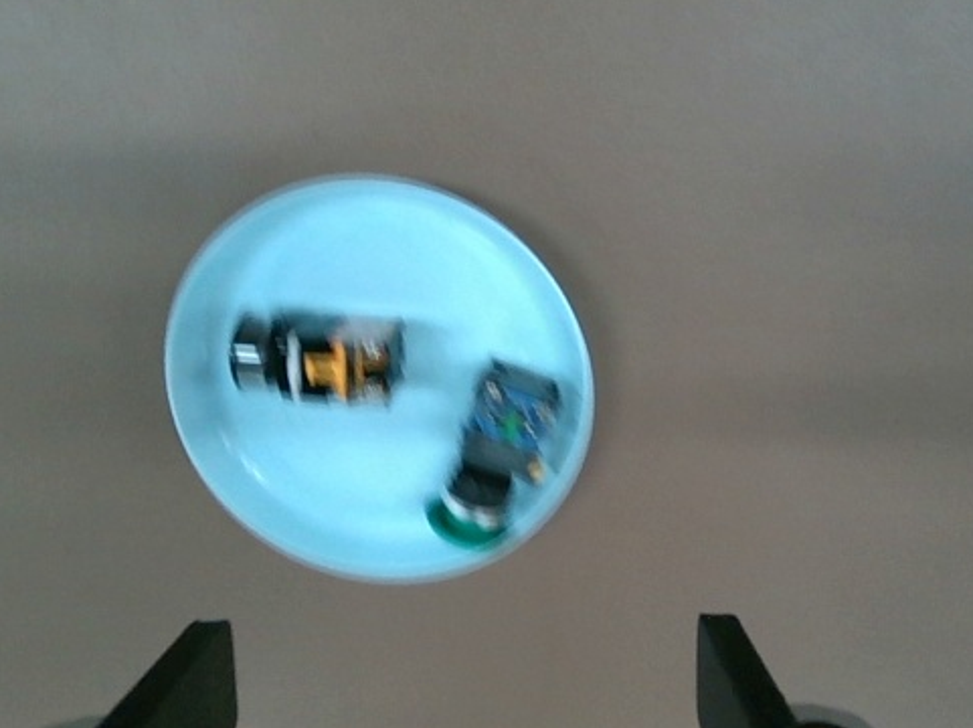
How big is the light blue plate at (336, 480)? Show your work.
Actual size ≈ 18.7 cm
Edges: (225, 225), (532, 533)
Size in pixels = √((532 - 225)² + (533 - 225)²) = 435 px
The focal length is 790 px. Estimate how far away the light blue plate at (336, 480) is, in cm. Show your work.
Distance = focal length × actual size / size in pixels = 790 × 18.7 / 435 = 34.0 cm
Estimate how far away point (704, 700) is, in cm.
14.1
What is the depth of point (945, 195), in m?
0.321
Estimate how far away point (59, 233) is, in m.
0.344
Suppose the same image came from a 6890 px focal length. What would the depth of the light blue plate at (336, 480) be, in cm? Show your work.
Distance = focal length × actual size / size in pixels = 6890 × 18.7 / 435 = 296.2 cm
